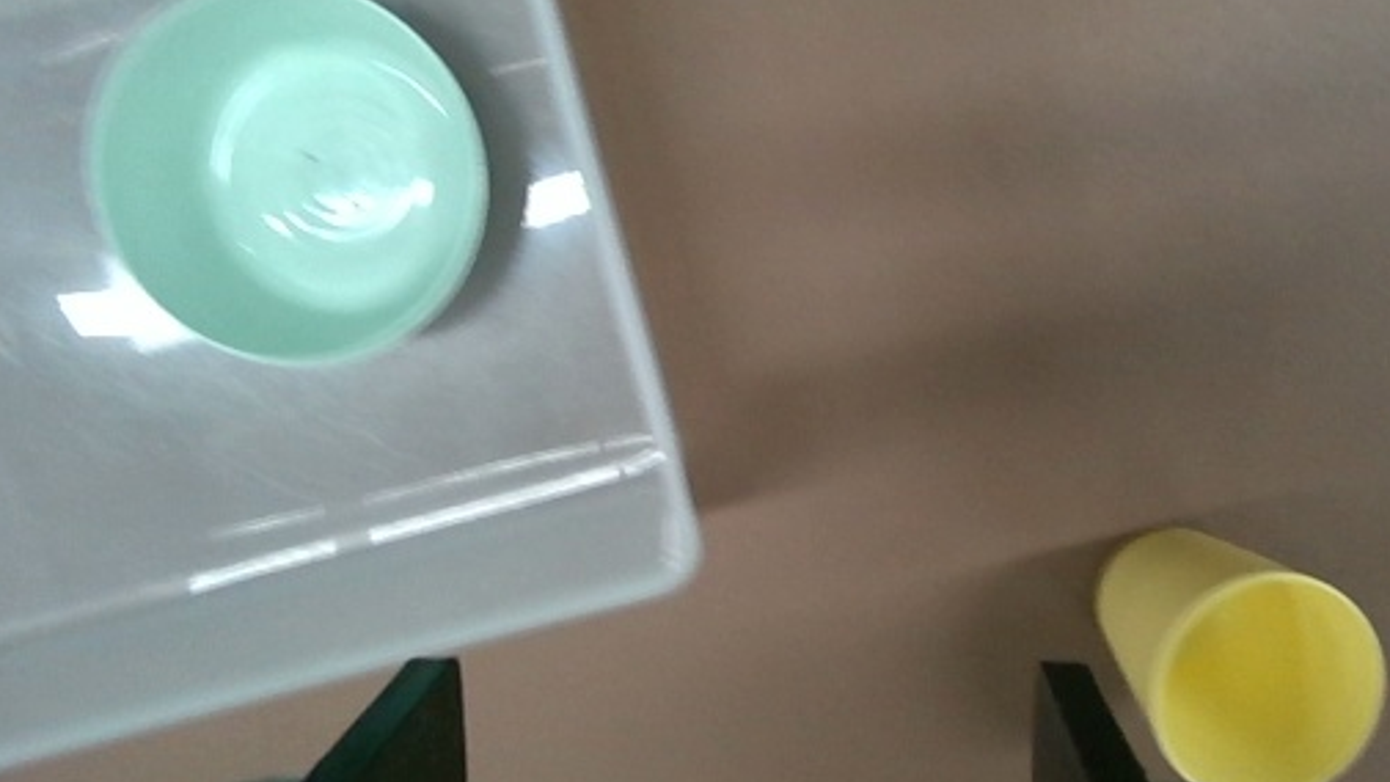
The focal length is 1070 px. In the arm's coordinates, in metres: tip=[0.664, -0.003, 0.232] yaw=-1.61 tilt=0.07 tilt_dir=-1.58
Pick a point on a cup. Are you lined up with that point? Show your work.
Cup: pixel (1256, 670)
Where the gripper would land: (746, 446)
Offset right in the picture ≈ 0.179 m
Offset up in the picture ≈ -0.081 m
Picture right, in the arm's axes = (cos(yaw), sin(yaw)) = (cos(-1.61), sin(-1.61)) = (-0.039, -0.999)
Picture up, in the arm's axes = (-sin(yaw), cos(yaw)) = (0.999, -0.039)
Move = offset right * picture right + offset up * picture up = 0.179 * (-0.039, -0.999) + (-0.081) * (0.999, -0.039) = (-0.088, -0.176) m
Target = tip + move = (0.664, -0.003) + (-0.088, -0.176) = (0.576, -0.179) m
Length of the move = sqrt((-0.088)^2 + (-0.176)^2) = 0.197 m
Lined up (within 0.02 m)? 0.197 >= 0.02, so no
